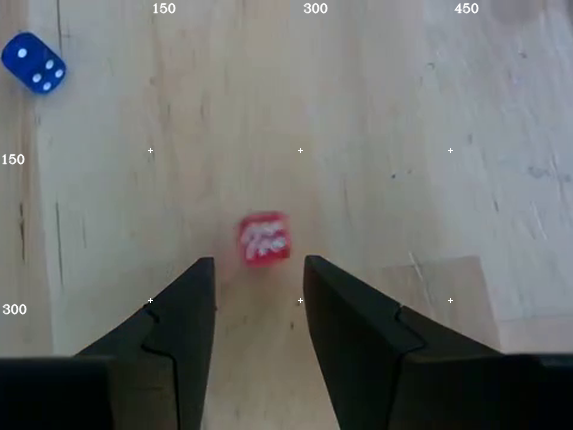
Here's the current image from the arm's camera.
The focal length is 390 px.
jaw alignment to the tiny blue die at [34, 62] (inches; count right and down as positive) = (-3, -2)
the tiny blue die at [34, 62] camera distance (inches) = 5
